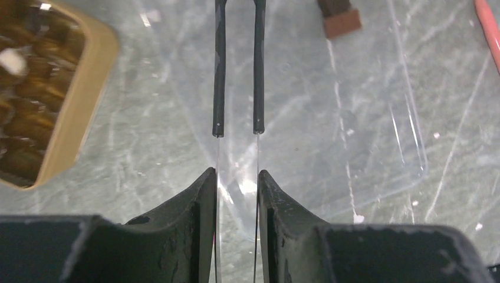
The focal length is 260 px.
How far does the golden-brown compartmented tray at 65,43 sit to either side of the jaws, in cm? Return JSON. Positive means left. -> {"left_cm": 17.3}
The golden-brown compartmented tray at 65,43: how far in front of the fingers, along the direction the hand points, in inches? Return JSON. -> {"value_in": 5.7}
